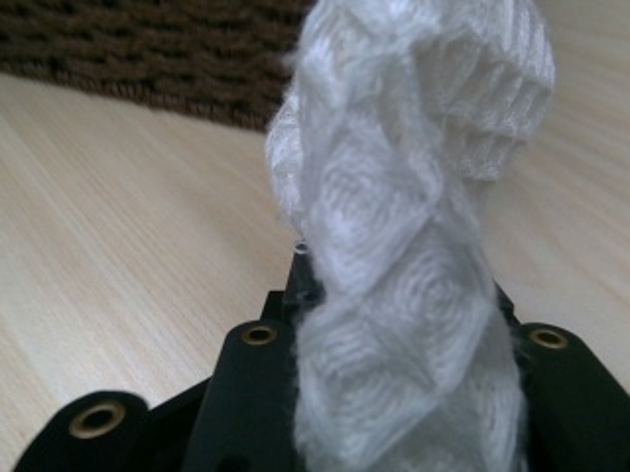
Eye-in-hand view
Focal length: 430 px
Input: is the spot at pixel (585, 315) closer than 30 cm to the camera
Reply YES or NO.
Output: YES
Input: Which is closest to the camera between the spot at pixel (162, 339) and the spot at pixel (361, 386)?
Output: The spot at pixel (361, 386)
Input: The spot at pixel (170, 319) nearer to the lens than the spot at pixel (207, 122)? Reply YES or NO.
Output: YES
